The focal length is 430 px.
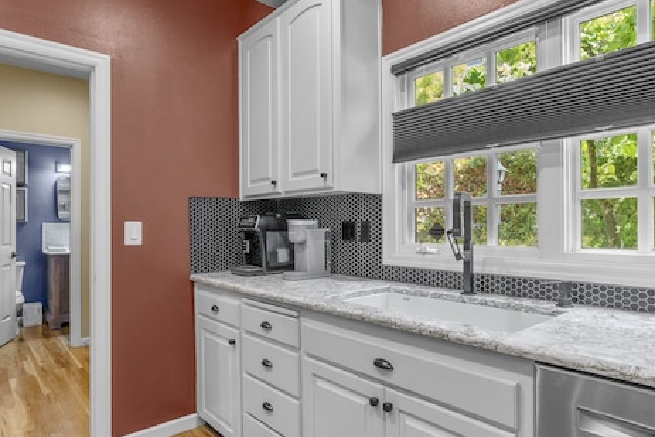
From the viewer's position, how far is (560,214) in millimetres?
1706

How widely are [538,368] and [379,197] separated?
1408 mm

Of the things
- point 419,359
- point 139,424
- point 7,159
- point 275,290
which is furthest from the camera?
point 7,159

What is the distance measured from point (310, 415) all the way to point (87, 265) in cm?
341

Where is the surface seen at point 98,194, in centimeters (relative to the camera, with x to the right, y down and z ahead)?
(-122, -13, 229)

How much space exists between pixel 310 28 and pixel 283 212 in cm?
118

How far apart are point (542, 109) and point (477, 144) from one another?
29 cm

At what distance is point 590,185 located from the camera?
1703mm

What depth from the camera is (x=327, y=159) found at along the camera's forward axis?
2181 millimetres

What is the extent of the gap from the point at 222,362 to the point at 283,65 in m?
1.68

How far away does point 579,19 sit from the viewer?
172cm

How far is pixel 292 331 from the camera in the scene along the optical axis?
6.02 ft

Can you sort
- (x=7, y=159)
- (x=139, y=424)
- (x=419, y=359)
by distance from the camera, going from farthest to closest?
(x=7, y=159) → (x=139, y=424) → (x=419, y=359)

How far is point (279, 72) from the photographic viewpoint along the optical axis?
247cm

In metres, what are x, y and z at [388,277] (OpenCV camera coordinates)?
(0.32, 0.32, 2.29)

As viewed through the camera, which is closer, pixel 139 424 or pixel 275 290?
pixel 275 290

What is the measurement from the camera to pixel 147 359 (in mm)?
2431

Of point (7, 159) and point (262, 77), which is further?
point (7, 159)

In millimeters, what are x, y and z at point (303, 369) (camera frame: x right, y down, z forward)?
(-101, 629, 1773)

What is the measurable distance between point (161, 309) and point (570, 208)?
2.15 meters

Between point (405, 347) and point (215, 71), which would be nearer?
point (405, 347)

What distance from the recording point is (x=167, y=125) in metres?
2.56

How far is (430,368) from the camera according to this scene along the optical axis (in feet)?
4.26
